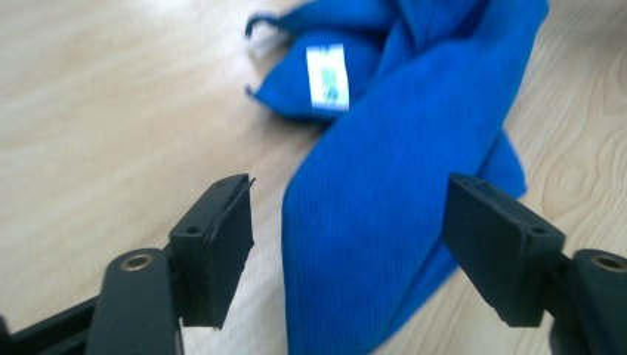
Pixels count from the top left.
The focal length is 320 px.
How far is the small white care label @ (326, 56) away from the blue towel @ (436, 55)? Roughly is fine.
6 cm
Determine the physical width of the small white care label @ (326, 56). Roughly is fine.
2 cm
